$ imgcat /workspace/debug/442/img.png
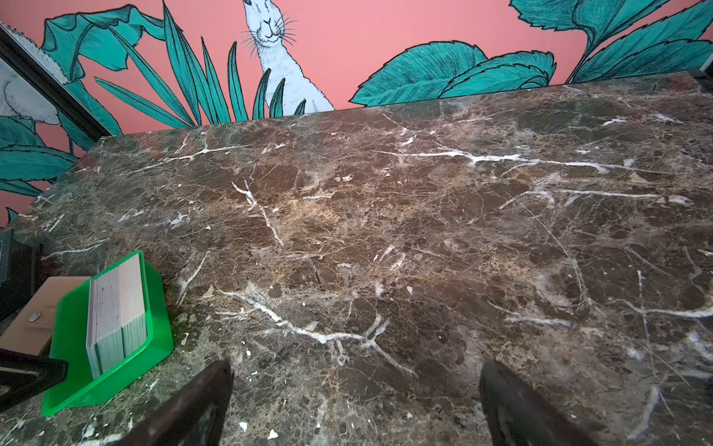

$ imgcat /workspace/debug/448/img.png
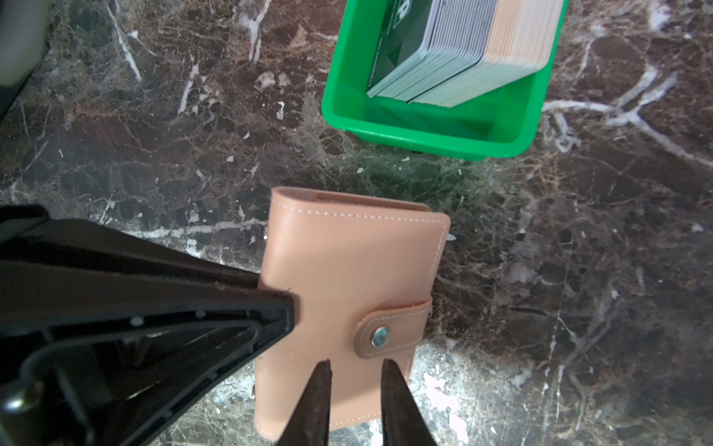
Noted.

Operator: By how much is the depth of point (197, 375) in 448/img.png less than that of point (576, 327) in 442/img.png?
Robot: 0.116 m.
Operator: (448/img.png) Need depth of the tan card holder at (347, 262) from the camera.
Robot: Around 0.098 m.
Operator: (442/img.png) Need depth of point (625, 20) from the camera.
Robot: Around 0.341 m.
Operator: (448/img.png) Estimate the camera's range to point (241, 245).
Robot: Around 0.181 m.
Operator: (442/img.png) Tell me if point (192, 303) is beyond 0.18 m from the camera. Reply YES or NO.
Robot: YES.
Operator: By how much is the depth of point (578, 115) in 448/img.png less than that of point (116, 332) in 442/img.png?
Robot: 0.104 m.
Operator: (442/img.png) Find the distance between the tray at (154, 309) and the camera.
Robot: Around 0.253 m.
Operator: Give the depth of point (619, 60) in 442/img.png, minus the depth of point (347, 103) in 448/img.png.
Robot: 0.239 m.
